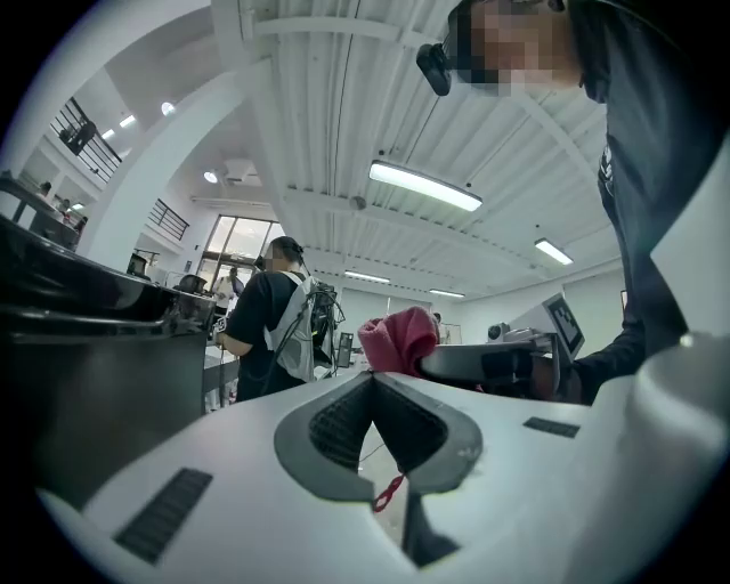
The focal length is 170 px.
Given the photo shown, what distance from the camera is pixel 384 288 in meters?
5.467

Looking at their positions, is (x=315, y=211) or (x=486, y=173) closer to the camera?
(x=486, y=173)

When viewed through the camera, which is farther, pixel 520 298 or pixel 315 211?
pixel 520 298

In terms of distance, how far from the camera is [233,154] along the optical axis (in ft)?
11.344

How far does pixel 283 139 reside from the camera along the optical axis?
1.374 meters

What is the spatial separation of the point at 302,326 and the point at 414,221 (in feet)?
7.650

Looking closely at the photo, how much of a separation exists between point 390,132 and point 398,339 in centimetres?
188.3

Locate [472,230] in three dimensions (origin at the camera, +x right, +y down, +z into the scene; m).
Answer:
(1.689, -0.920, 2.486)

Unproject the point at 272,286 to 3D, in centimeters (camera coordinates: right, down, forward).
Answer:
(-37.4, -0.1, 61.0)

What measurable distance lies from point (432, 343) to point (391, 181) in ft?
5.693

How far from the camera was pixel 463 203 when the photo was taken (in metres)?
1.583

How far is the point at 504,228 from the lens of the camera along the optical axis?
7.270 feet

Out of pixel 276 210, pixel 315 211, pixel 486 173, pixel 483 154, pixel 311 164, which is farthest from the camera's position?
pixel 315 211

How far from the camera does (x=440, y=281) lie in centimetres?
451.4

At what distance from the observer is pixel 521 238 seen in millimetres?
2309

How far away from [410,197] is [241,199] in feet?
19.540

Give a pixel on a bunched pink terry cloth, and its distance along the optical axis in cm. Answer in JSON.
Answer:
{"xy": [398, 341], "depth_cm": 13.2}

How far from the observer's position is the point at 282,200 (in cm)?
208.0
